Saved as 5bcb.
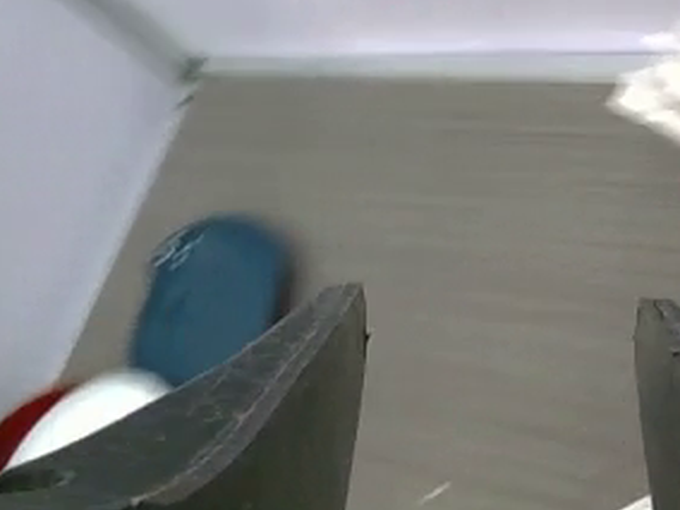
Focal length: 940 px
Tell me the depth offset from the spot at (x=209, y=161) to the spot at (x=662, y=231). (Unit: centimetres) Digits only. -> -31.2
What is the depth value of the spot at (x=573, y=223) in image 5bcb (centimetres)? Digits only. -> 66.1
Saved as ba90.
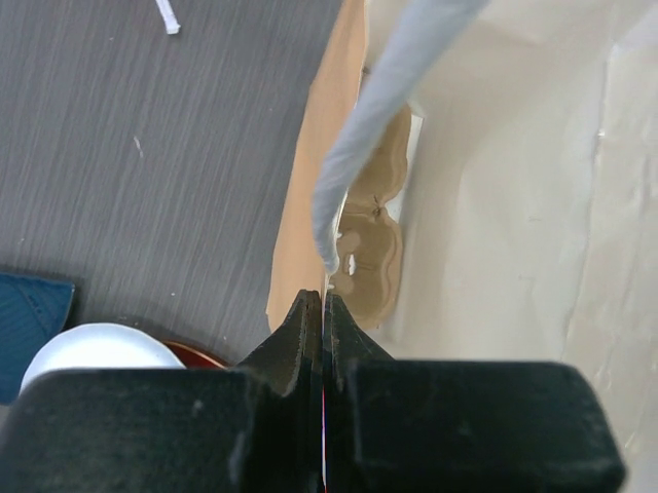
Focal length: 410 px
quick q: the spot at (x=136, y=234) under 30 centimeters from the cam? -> no
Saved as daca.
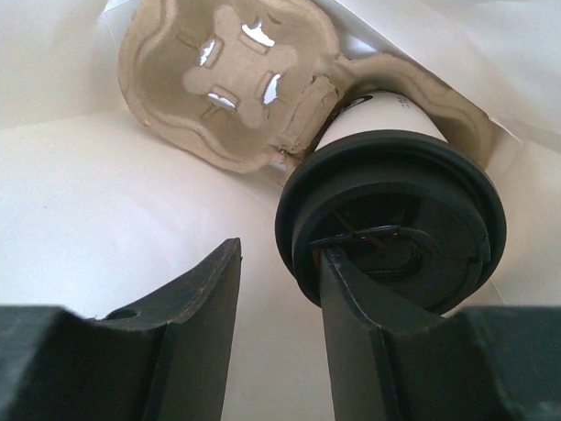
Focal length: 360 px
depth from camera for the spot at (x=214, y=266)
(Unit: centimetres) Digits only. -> 11.1
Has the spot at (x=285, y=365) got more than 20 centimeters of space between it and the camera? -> yes
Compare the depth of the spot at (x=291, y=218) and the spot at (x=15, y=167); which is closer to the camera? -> spot at (x=291, y=218)
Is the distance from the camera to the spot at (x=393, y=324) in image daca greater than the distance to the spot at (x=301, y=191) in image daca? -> no
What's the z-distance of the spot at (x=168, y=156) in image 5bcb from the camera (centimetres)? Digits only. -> 96.9
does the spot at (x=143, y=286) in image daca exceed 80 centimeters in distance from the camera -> no
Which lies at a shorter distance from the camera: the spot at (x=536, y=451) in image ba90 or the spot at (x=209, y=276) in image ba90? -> spot at (x=536, y=451) in image ba90
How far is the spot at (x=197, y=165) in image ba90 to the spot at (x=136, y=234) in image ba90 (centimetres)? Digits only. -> 10.1
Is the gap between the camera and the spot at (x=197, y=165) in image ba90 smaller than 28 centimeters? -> no
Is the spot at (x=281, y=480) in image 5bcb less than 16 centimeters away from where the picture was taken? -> yes
